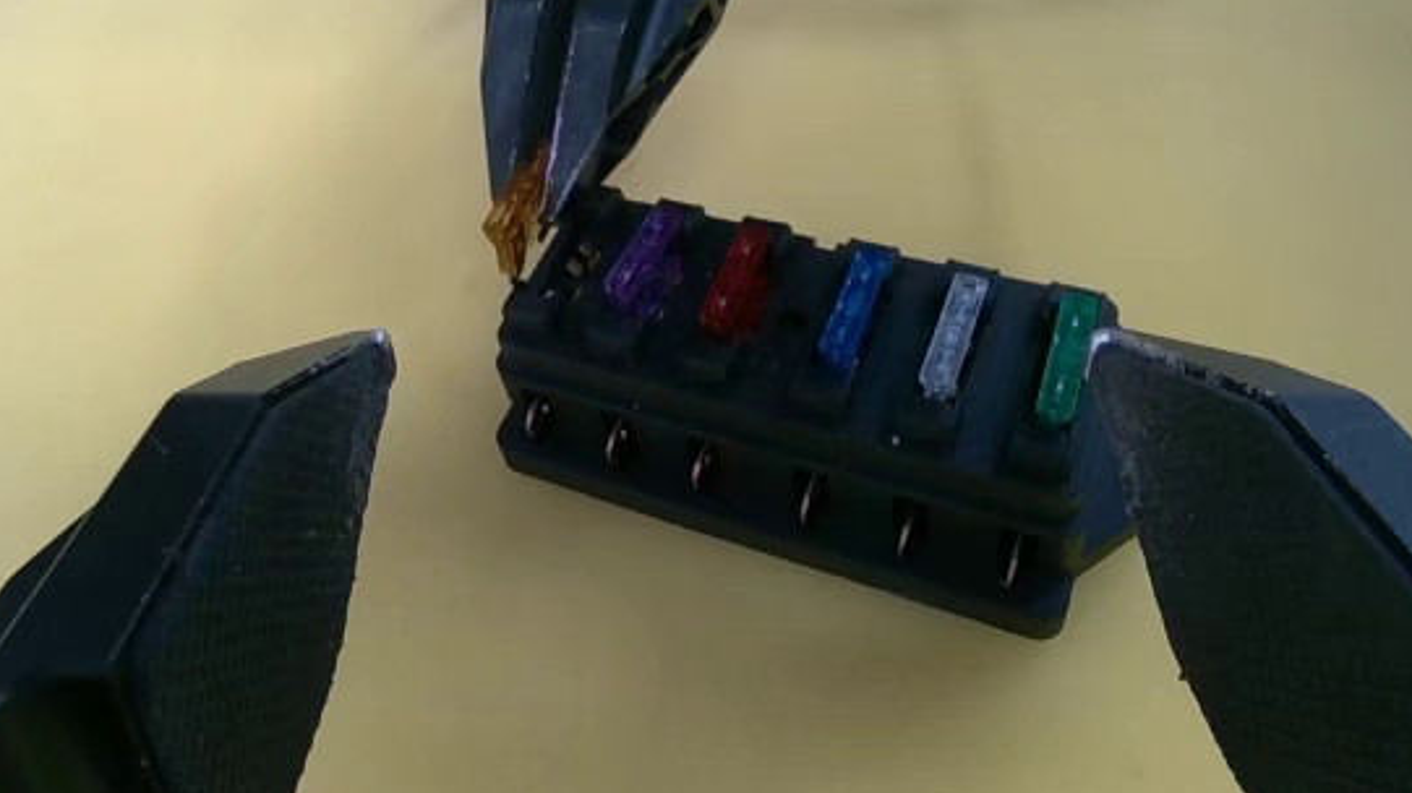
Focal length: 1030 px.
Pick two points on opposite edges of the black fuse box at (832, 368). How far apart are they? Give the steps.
Real size ≈ 5.1 cm
Edges: (774, 552), (871, 249)
Size in the image = √((871 - 774)² + (552 - 249)²) = 318 px
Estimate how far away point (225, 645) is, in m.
0.066
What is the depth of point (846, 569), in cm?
16.2
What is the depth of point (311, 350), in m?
0.095
